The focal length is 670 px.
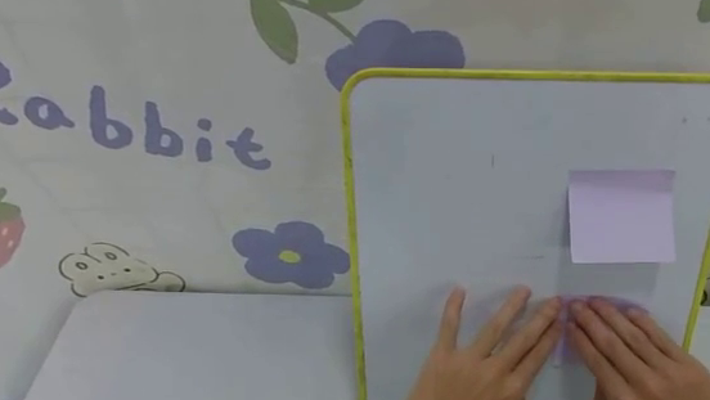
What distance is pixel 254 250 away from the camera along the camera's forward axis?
2.327 ft

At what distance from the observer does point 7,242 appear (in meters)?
0.680

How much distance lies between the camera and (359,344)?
1.869 feet

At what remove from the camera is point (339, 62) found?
0.509 metres

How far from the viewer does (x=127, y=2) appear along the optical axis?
50.2 centimetres

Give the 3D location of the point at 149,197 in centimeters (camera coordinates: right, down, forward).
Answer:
(-18.9, -0.2, 66.9)

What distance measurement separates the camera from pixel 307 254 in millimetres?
703

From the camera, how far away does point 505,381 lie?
0.470 meters

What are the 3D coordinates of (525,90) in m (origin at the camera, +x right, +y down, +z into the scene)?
(0.119, -0.084, 0.460)

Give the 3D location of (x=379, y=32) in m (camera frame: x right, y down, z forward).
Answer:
(0.019, -0.130, 0.484)

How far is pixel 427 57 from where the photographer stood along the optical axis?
49.0cm

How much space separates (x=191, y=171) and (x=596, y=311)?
0.375 meters

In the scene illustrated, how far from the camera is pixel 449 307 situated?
501mm
